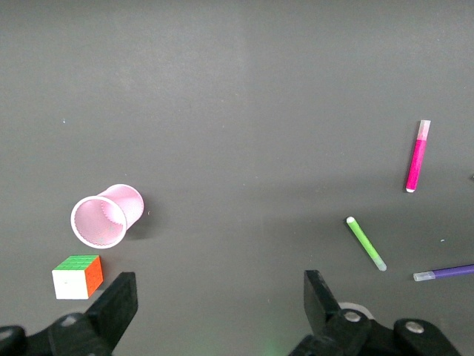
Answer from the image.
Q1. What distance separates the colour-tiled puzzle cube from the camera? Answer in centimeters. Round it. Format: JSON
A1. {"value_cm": 52}

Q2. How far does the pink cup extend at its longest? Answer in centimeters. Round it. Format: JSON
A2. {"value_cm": 13}

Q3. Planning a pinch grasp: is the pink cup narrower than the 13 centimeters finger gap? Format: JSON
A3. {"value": true}

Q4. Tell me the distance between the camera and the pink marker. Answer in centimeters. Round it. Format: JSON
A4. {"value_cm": 52}

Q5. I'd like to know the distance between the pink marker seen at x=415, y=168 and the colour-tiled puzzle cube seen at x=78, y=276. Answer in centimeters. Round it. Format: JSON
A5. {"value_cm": 65}

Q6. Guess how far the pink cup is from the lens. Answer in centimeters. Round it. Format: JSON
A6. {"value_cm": 54}

